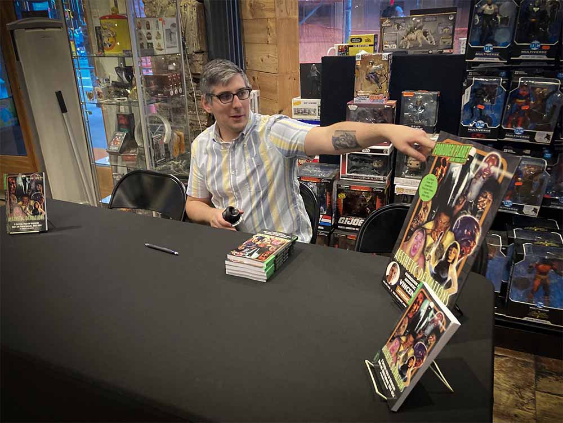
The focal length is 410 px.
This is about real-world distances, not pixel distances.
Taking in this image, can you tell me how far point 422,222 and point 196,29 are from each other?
3.39 m

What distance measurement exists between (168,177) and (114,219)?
0.48 metres

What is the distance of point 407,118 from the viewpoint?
264 cm

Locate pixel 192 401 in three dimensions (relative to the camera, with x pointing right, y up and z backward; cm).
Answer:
(-17, -37, -79)

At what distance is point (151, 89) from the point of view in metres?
3.39

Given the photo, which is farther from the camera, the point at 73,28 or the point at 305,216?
the point at 73,28

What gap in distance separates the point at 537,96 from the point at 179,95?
2.74 metres

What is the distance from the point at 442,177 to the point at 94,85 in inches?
135

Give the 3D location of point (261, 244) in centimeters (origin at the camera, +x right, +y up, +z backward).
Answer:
(-6, -10, -131)

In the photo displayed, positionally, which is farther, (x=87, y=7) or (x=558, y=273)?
(x=87, y=7)

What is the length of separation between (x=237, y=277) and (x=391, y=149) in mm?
1830

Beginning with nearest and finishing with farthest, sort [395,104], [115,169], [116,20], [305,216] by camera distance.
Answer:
[305,216]
[395,104]
[116,20]
[115,169]

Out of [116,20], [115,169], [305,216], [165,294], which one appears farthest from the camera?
[115,169]

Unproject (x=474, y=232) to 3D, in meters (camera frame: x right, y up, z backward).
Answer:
(0.40, -0.04, -0.84)

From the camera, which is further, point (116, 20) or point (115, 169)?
point (115, 169)

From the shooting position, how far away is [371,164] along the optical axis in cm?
279

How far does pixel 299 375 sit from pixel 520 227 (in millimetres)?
1976

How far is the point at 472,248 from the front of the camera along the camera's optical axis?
838mm

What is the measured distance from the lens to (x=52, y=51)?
12.3 ft

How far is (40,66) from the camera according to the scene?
3.67 metres

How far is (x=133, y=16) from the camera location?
310 cm

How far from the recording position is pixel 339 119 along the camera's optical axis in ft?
9.69

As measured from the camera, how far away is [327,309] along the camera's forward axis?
106 cm
